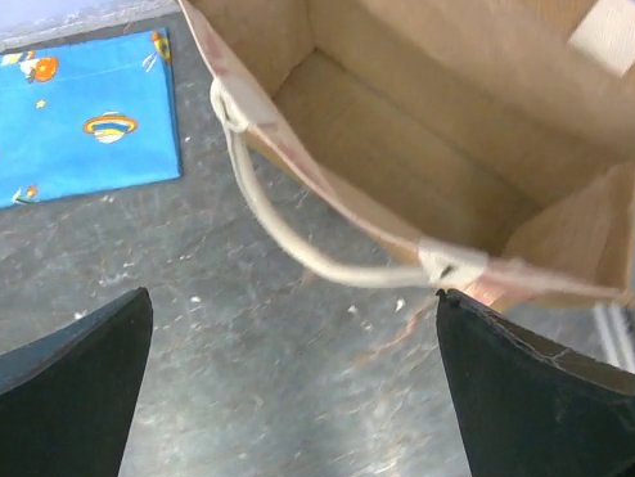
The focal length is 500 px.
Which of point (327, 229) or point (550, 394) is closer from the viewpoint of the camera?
point (550, 394)

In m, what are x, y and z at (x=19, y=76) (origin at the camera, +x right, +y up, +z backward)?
(-0.340, 0.185, -0.558)

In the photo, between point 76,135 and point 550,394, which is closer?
point 550,394

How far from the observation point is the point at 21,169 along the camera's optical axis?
1.758 ft

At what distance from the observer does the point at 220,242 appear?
0.523m

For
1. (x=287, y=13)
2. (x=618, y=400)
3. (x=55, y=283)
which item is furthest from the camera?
(x=55, y=283)

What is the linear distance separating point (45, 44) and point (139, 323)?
0.564 m

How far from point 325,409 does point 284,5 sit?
36.9 centimetres

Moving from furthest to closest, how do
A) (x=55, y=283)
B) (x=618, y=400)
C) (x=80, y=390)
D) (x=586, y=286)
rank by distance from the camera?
(x=55, y=283) > (x=586, y=286) > (x=80, y=390) > (x=618, y=400)

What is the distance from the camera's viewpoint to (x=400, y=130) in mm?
538

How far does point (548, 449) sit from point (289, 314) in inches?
16.91

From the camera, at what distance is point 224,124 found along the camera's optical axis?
30.6 centimetres

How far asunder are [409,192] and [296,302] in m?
0.163

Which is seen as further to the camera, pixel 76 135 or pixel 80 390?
pixel 76 135

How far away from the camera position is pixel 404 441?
477 millimetres

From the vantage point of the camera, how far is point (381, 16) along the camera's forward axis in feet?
1.347

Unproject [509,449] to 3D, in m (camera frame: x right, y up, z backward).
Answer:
(0.038, -0.041, -0.098)

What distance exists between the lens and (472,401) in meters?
0.118

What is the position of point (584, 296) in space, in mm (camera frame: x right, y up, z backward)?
(140, -31, -268)

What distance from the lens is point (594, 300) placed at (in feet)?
0.895

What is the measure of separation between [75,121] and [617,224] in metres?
0.523

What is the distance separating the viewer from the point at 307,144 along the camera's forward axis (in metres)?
0.537

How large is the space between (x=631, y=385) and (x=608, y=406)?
0.052 feet
